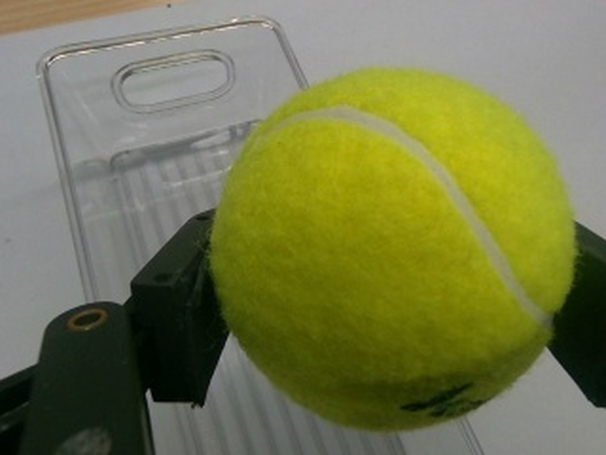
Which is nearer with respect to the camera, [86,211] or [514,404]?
[514,404]

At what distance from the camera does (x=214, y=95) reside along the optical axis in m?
0.246

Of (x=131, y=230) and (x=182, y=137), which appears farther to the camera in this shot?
(x=182, y=137)

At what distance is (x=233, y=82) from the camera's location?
233mm

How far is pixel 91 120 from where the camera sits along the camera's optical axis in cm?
21.9

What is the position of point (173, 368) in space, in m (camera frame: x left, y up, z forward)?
(0.022, -0.025, 0.073)

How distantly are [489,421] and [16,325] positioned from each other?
0.241 meters

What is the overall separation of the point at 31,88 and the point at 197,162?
0.374 ft

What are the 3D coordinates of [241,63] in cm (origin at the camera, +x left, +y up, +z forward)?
(3.2, 8.6, 21.9)

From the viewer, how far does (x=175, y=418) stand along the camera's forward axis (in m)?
0.198

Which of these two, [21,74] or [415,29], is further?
[415,29]

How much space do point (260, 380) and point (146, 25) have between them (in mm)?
242

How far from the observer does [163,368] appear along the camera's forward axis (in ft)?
0.243

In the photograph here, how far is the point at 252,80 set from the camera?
234mm

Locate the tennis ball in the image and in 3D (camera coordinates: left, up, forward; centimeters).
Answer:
(387, 247), at (-0.9, -0.2, 4.4)

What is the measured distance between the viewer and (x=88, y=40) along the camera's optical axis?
0.277m

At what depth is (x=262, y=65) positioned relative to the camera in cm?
22.4

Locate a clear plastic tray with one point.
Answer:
(150,162)

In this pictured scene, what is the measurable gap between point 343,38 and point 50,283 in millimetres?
240
